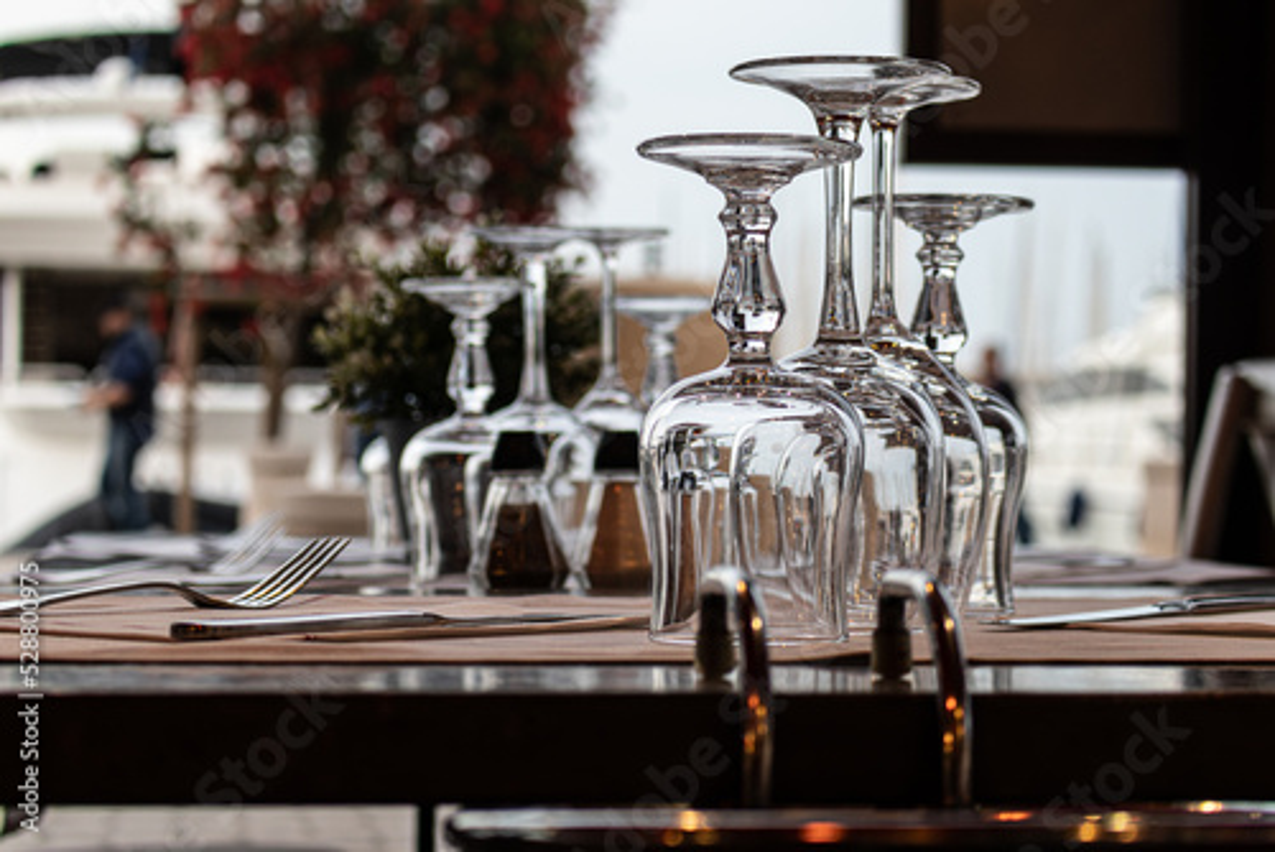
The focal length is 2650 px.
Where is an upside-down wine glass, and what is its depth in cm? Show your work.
Position in the image: (842, 337)
Opposite edges: (827, 57), (873, 613)
Size in pixels = √((873 - 827)² + (613 - 57)²) = 558 px
Physical size ≈ 20.0 cm
Distance from the camera = focal length × physical size / size in pixels = 2650 × 20.0 / 558 = 95.0 cm
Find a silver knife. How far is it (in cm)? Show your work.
Position in the image: (368, 621)
Opposite edges: (169, 631), (643, 616)
Size in pixels = √((643 - 169)² + (631 - 616)²) = 474 px
Physical size ≈ 16.1 cm
Distance from the camera = focal length × physical size / size in pixels = 2650 × 16.1 / 474 = 90.0 cm
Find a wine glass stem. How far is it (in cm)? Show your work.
Position in the image: (840, 238)
Opposite edges: (840, 118), (840, 340)
Size in pixels = 340 - 118 = 222 px
Physical size ≈ 8.0 cm
Distance from the camera = focal length × physical size / size in pixels = 2650 × 8.0 / 222 = 95.5 cm
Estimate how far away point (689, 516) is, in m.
0.913
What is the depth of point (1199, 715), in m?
0.828
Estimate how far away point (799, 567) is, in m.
0.917
